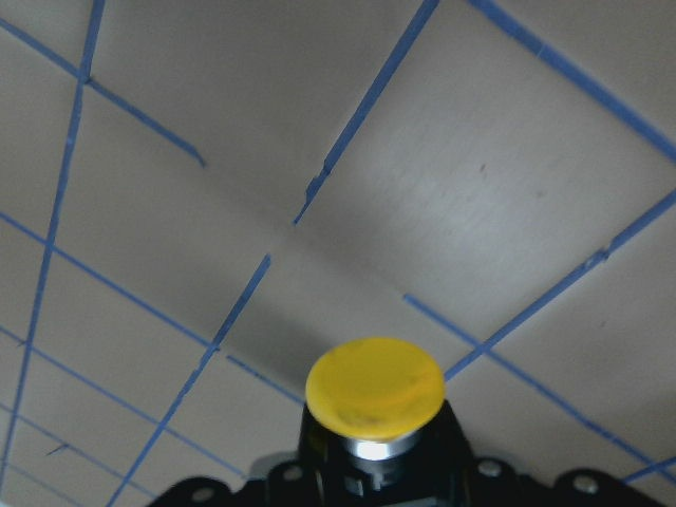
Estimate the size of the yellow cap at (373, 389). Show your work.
Real size ≈ 4.3 cm
Edges: (305, 389), (444, 389)
Apparent size = 444 − 305 = 139 px
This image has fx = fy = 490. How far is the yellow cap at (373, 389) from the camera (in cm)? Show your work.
Depth = focal length × real size / apparent size = 490 × 4.3 / 139 = 15.2 cm
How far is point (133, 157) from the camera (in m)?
0.499
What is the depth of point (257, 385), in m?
0.655
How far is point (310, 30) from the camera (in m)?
0.384
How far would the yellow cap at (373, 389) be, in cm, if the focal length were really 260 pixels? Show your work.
Depth = focal length × real size / apparent size = 260 × 4.3 / 139 = 8.0 cm
